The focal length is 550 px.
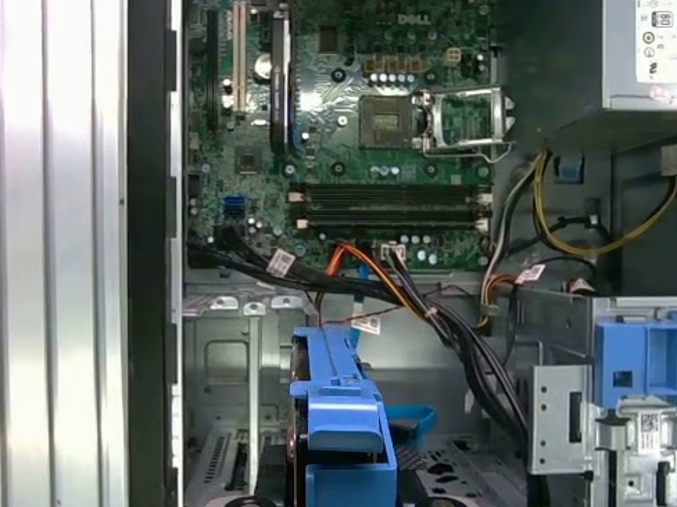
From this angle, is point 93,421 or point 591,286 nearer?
point 591,286

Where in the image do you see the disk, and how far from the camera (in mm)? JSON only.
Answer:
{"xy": [340, 448], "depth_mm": 125}

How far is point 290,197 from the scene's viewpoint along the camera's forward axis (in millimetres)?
420

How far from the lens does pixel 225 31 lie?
432 millimetres

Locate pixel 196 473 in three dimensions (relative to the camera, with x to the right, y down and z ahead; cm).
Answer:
(-9.6, 14.9, 36.3)

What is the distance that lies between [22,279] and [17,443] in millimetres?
137

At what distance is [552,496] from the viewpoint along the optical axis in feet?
1.132

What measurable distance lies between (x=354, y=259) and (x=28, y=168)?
0.278 metres

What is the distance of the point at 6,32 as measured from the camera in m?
0.434

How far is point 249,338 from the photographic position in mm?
446

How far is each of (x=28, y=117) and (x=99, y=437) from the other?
0.891 feet

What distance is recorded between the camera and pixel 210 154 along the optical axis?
43.2 cm

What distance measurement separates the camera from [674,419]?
31.7 cm

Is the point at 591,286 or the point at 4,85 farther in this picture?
the point at 4,85

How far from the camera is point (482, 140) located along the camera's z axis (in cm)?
43.7

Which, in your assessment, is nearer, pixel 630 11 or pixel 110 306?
pixel 630 11

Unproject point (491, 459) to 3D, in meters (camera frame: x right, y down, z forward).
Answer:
(0.122, 0.164, 0.444)

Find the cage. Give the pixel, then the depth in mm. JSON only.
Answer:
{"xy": [221, 391], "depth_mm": 448}

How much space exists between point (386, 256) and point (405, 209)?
4.7 centimetres
